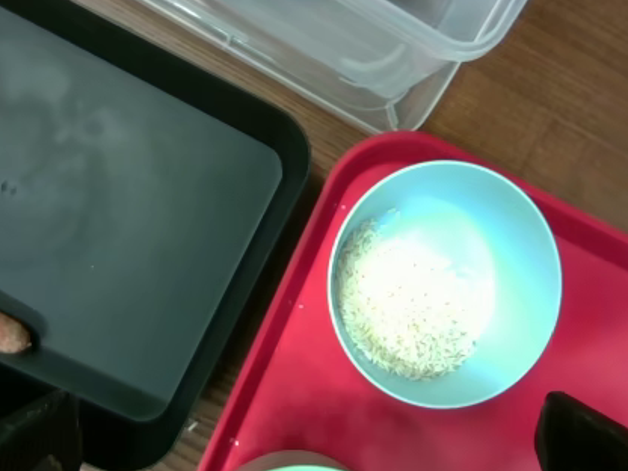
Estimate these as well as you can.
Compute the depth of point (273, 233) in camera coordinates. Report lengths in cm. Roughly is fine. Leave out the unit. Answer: 25
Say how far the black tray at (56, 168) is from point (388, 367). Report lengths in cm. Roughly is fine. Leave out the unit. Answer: 20
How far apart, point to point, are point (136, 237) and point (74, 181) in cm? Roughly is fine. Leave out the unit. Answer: 4
